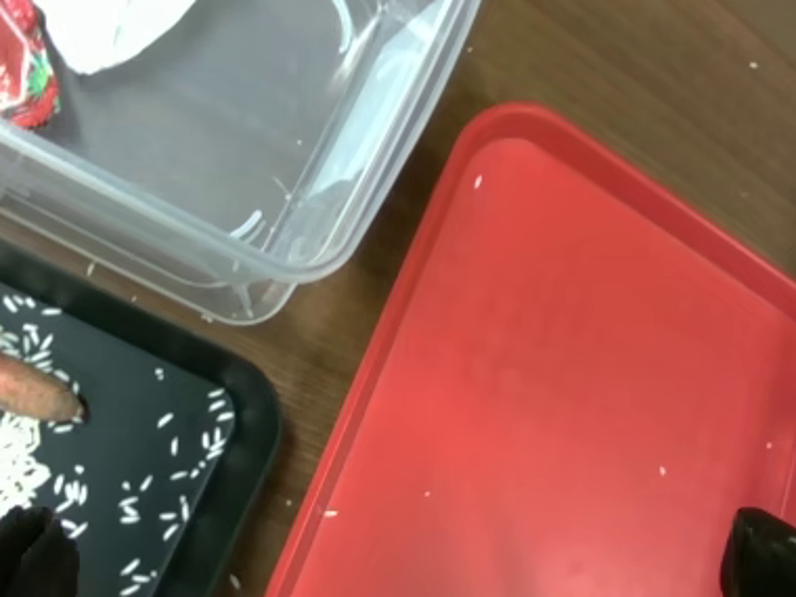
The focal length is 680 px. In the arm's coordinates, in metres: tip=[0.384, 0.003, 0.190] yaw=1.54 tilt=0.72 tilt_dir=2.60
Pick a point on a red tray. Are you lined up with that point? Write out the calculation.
Red tray: at (566, 407)
Going straight down, the gripper lands at: (202, 455)
Gap right in the picture ≈ 0.179 m
Gap up in the picture ≈ 0.022 m
Picture right, in the arm's axes = (cos(yaw), sin(yaw)) = (cos(1.54), sin(1.54)) = (0.031, 1.000)
Picture up, in the arm's axes = (-sin(yaw), cos(yaw)) = (-1.000, 0.031)
Move = gap right × picture right + gap up × picture up = 0.179 × (0.031, 1.000) + 0.022 × (-1.000, 0.031) = (-0.016, 0.180) m
New position = tip + move = (0.384, 0.003) + (-0.016, 0.180) = (0.368, 0.183) m
Distance to move = √((-0.016)² + 0.180²) = 0.181 m
Lined up (within 0.02 m)? 0.181 ≥ 0.02, so no
